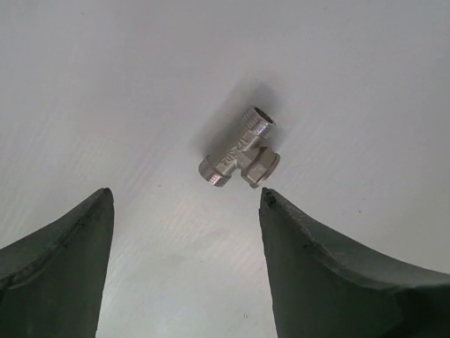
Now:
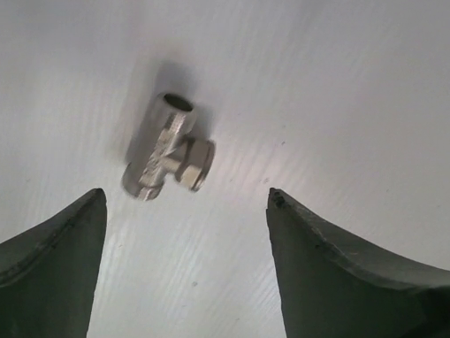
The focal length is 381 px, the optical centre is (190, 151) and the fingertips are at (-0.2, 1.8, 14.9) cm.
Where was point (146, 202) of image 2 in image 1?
[213, 186]
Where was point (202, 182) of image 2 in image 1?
[263, 180]
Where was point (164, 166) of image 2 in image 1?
[238, 160]
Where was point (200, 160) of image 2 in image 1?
[267, 163]
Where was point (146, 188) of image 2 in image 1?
[217, 175]
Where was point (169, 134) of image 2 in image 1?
[252, 134]
